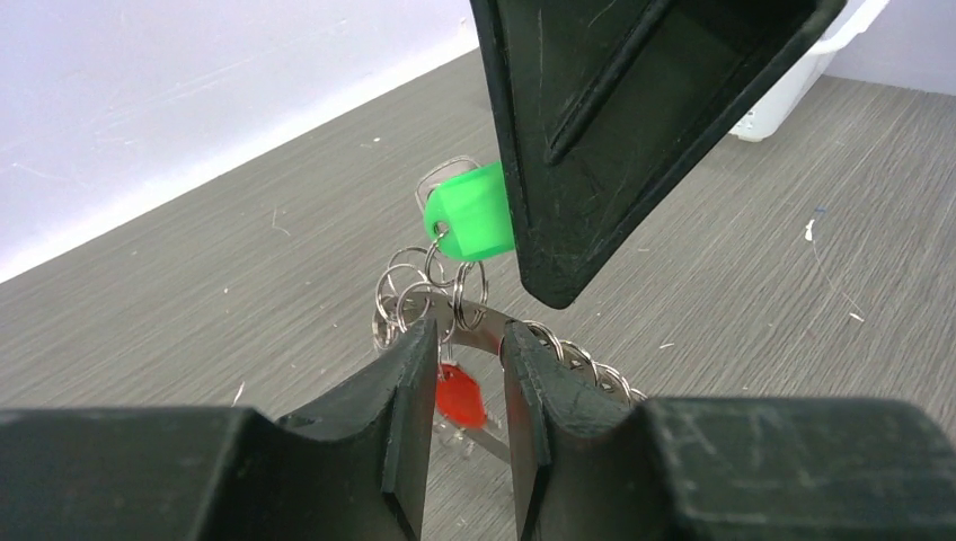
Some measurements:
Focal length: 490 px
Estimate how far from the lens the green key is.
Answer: Roughly 0.120 m from the viewpoint.
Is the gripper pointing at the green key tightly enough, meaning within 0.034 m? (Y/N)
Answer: N
